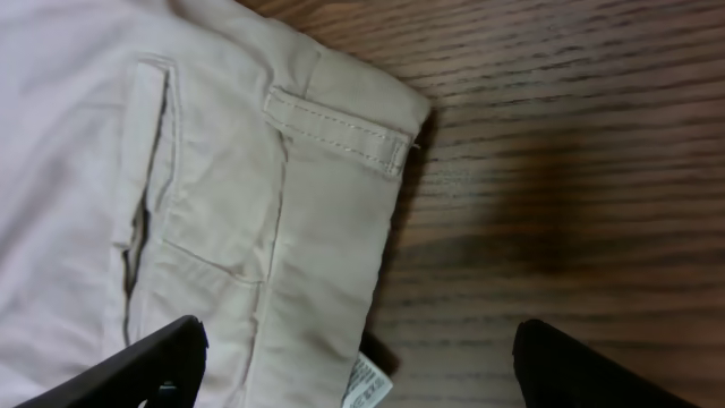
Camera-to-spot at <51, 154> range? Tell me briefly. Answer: 0.170 meters.
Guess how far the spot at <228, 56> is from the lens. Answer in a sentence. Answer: The depth is 0.130 meters.
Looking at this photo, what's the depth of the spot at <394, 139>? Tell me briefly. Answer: Roughly 0.109 meters.
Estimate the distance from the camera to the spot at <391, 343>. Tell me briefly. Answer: 0.137 meters, roughly.
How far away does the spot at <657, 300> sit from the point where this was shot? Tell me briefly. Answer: Roughly 0.106 meters from the viewpoint.
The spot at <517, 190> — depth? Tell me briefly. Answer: Estimated at 0.115 meters.
